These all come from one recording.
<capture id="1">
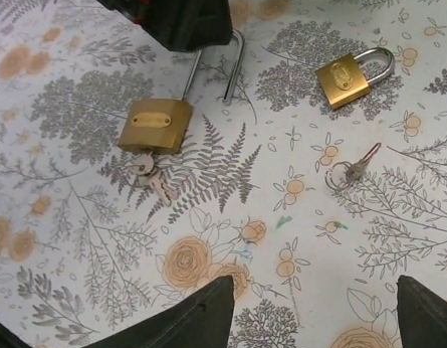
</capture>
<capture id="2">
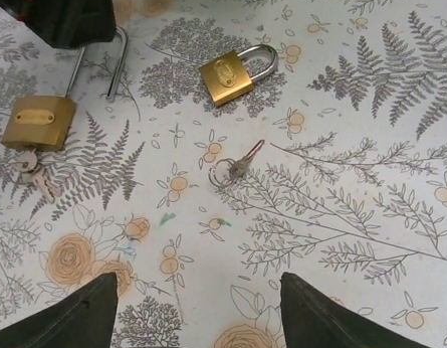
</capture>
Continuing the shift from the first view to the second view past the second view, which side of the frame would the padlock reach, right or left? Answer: left
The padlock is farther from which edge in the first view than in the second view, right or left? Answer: left
